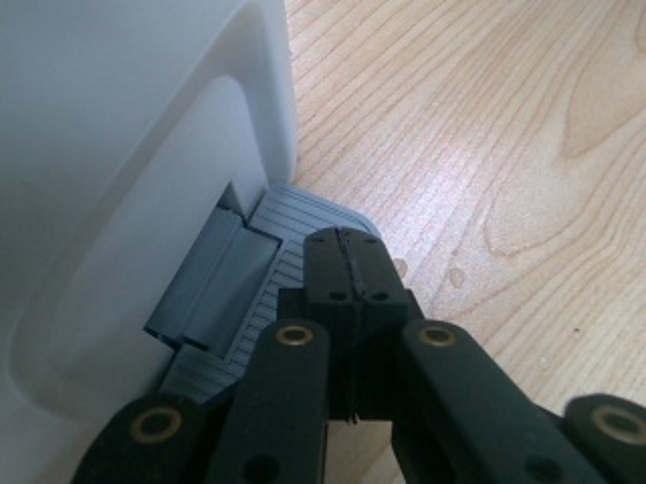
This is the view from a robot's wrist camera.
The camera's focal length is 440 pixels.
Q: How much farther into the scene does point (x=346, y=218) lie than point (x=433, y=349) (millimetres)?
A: 49
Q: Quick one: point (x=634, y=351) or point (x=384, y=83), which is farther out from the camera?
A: point (x=384, y=83)
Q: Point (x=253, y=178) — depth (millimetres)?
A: 116
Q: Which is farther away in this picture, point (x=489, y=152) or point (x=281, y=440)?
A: point (x=489, y=152)
